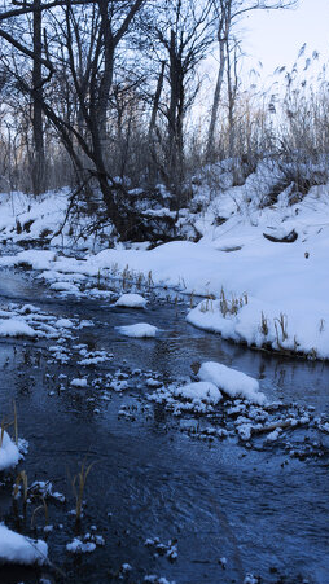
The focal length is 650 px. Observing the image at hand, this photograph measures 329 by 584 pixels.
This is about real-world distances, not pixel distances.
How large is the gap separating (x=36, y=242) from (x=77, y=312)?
7872mm

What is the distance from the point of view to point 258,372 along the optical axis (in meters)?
5.04

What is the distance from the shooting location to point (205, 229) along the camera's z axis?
12054 millimetres

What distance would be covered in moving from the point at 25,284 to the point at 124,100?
13.6 m

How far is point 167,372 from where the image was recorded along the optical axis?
4.76 m

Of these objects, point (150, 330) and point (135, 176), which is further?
point (135, 176)

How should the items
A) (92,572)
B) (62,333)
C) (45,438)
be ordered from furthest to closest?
1. (62,333)
2. (45,438)
3. (92,572)

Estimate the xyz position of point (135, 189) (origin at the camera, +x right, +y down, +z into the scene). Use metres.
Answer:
(-0.59, -2.08, 13.03)

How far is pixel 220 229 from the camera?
11666mm

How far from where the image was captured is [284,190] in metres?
11.6

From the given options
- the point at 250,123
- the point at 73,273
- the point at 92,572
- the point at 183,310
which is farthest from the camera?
the point at 250,123

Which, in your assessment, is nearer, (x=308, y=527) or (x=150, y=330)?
(x=308, y=527)

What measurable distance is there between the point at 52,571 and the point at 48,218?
13509mm

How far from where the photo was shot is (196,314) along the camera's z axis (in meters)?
6.75

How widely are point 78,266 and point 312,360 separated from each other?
212 inches

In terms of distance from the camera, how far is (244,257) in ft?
28.7

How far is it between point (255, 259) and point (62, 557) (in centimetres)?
645

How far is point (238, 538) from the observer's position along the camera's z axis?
8.50ft

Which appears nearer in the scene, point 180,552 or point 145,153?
point 180,552

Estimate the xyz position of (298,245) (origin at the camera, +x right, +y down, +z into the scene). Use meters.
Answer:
(1.86, -0.66, 9.06)

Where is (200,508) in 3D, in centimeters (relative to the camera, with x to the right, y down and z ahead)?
(15, 92, 284)

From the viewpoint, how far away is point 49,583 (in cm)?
224

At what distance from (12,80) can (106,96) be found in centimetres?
623
